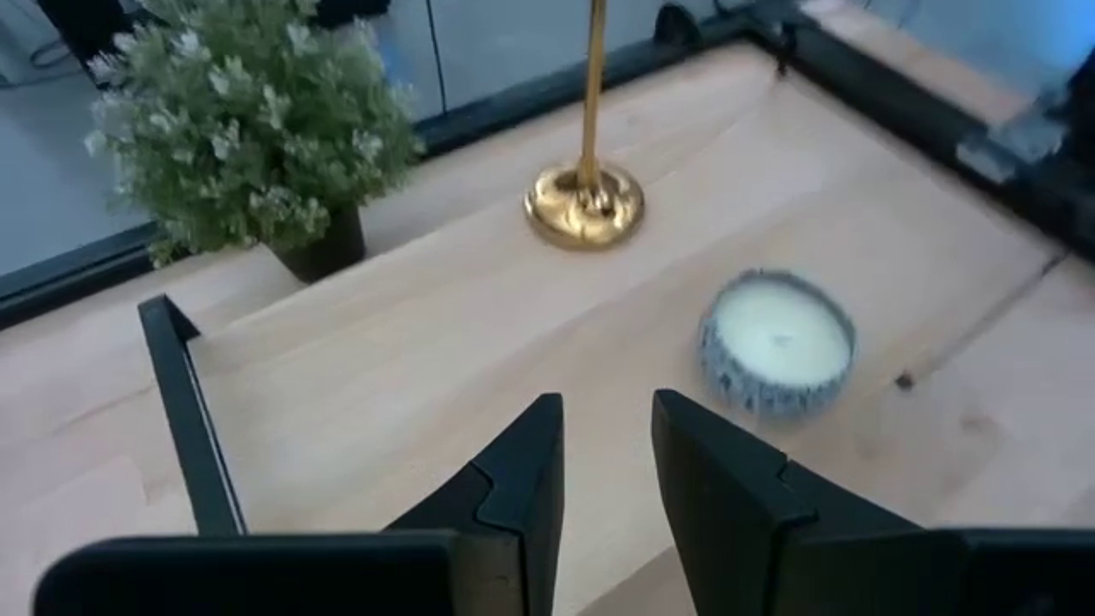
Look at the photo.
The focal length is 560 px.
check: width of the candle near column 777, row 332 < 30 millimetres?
No.
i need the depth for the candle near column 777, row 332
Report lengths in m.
0.228
